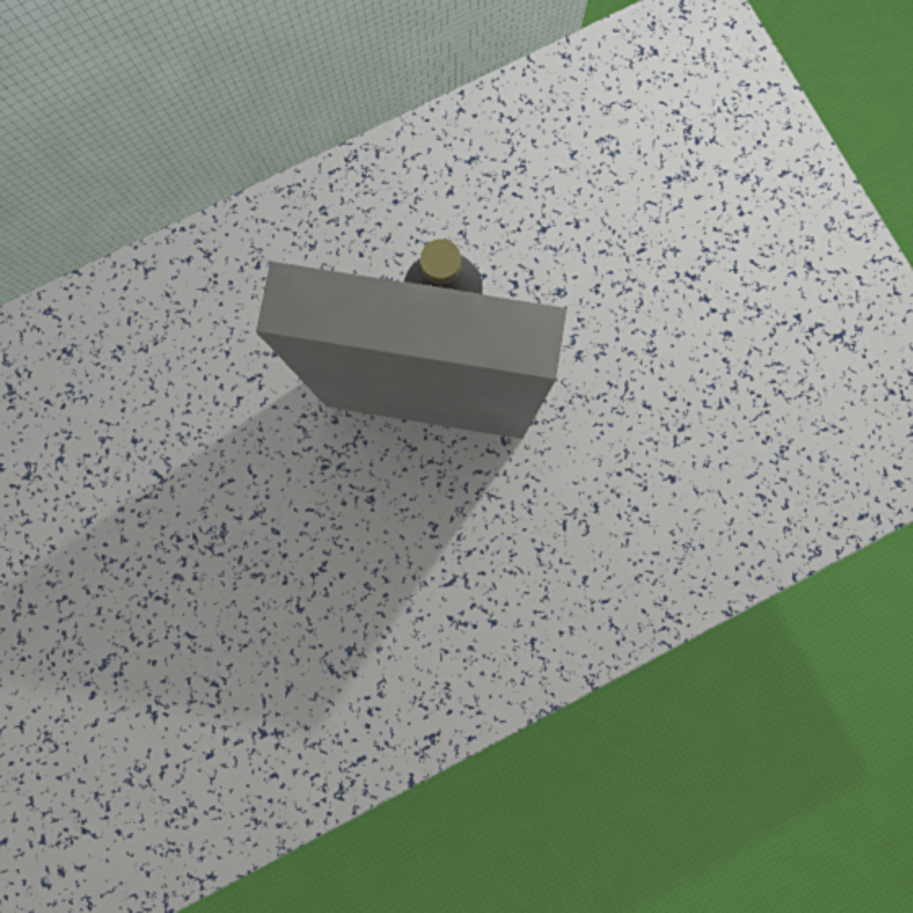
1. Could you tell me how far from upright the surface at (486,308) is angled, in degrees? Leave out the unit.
90
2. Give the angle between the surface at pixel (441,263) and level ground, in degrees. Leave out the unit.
0
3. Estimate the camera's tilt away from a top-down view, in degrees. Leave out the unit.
7
